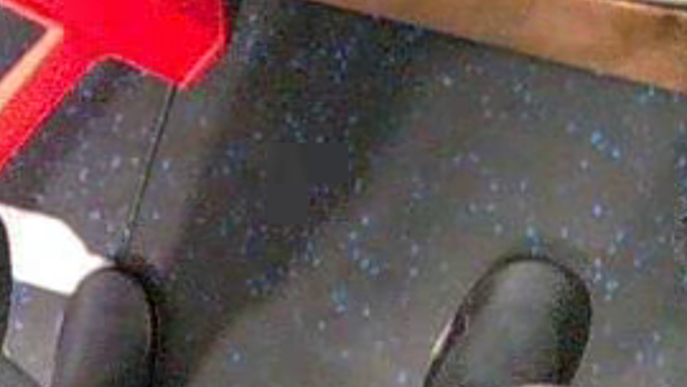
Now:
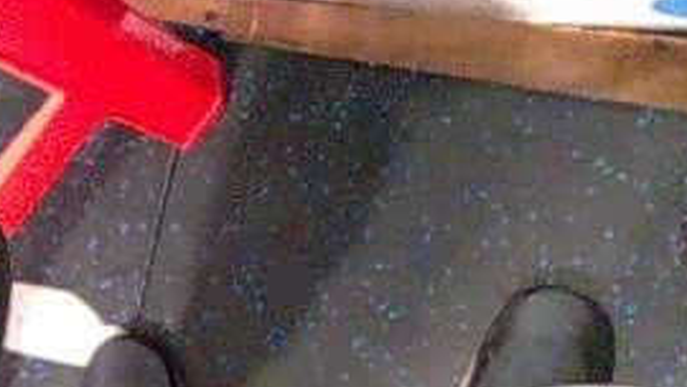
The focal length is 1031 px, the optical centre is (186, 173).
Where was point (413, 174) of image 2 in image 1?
[408, 133]
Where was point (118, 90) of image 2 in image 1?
[117, 28]
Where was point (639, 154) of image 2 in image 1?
[636, 131]
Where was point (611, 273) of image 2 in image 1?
[595, 248]
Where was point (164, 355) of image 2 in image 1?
[147, 290]
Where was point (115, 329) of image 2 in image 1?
[101, 261]
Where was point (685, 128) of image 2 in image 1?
[685, 109]
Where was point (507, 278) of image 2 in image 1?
[492, 244]
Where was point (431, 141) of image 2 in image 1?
[429, 101]
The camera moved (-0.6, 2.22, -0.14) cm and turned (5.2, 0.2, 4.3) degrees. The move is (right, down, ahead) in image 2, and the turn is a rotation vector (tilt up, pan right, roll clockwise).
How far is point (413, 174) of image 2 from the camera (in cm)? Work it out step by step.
Match in image 1: (408, 133)
Lens distortion: small
Corrected for the turn = (408, 133) rotated by (-5.2, -0.2, -4.3) degrees = (404, 210)
Shift in y = 210 - 174 = 36 px
Pixels from centre = 210 - 173 = 37 px
Depth = (focal length · move down - pixels from centre · move ahead) / shift = (1031 · 2.22 - 37 · (-0.14)) / 36 = (2288.82 - (-5.18)) / 36 = 2294 / 36 = 63.7 cm
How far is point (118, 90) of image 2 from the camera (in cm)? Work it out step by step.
Match in image 1: (117, 28)
Lens distortion: small
Corrected for the turn = (117, 28) rotated by (-5.2, -0.2, -4.3) degrees = (107, 128)
Shift in y = 128 - 90 = 38 px
Pixels from centre = 128 - 173 = -45 px
Depth = (focal length · move down - pixels from centre · move ahead) / shift = (1031 · 2.22 - (-45) · (-0.14)) / 38 = (2288.82 - 6.3) / 38 = 2282.52 / 38 = 60.1 cm
